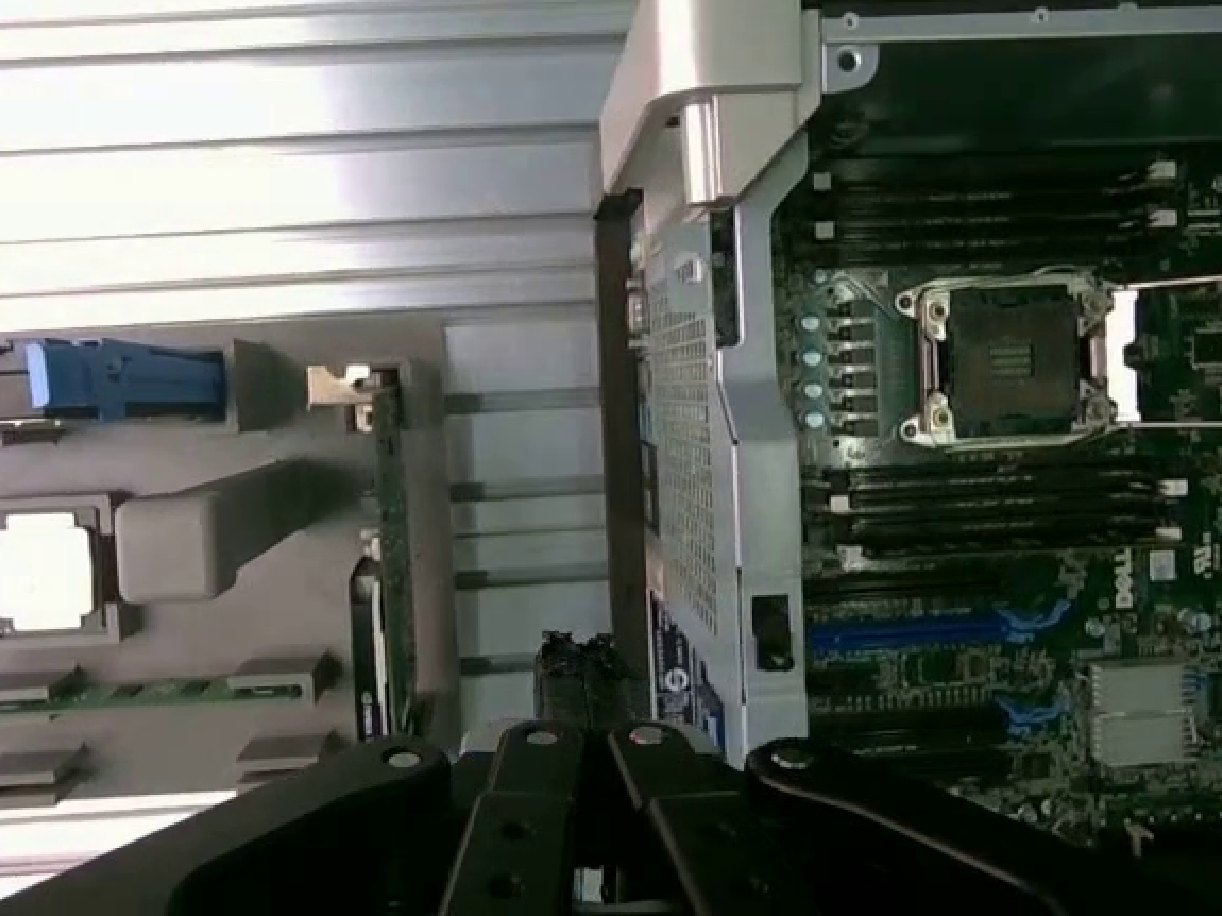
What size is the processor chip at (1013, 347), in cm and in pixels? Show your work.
True size ~ 6.4 cm
Endpoints: (1013, 287), (1013, 434)
Apparent size = 434 - 287 = 147 px
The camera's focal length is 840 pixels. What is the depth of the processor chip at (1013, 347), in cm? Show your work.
Depth = focal length * true size / apparent size = 840 * 6.4 / 147 = 36.6 cm
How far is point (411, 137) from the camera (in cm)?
37.3
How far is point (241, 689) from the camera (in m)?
0.351
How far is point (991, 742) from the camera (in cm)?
36.9
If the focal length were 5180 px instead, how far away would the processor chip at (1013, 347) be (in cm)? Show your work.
Depth = focal length * true size / apparent size = 5180 * 6.4 / 147 = 225.5 cm
